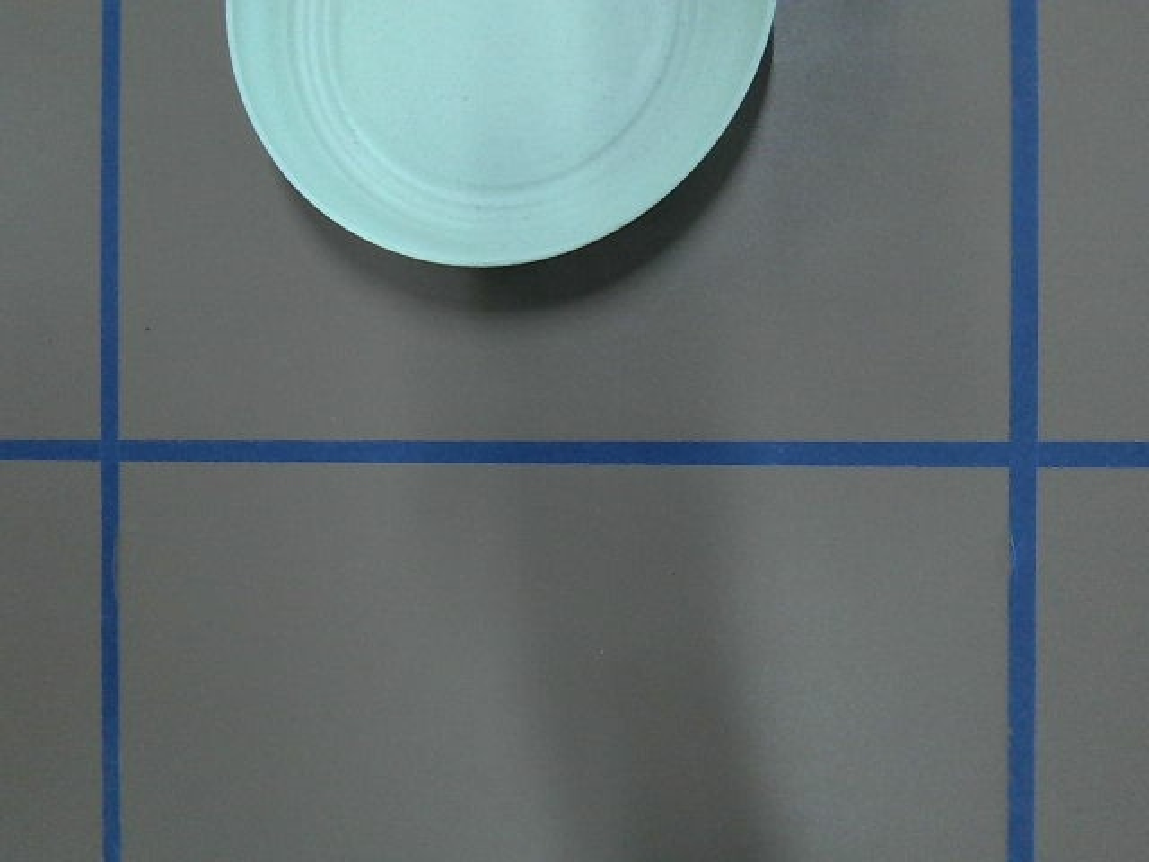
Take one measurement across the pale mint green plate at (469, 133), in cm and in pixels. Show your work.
Real size ~ 19.0 cm
Opposite edges: (259, 132), (720, 132)
Size in the image = 720 - 259 = 461 px
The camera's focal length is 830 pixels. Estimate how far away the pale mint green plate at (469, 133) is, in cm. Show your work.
Depth = focal length * real size / size in the image = 830 * 19.0 / 461 = 34.2 cm
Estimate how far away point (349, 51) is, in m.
0.365
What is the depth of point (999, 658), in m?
0.334
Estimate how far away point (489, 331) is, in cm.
36.5
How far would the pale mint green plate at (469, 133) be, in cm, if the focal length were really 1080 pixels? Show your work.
Depth = focal length * real size / size in the image = 1080 * 19.0 / 461 = 44.5 cm
